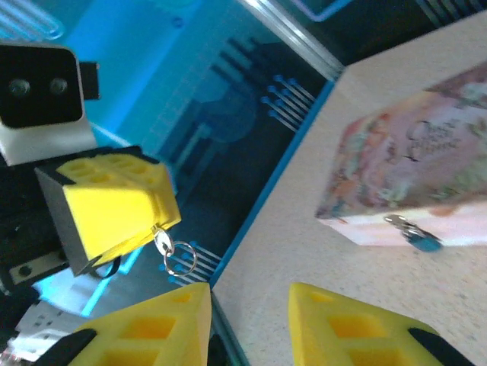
When the key @ (161, 240) is spotted after the padlock during a straight side-to-side glance across the photo, toward which side, left or right, is the glance moving?
A) left
B) right
-> A
Sweeping right in the camera image, does the gripper travel toward or away from the padlock?
A) toward
B) away from
-> A
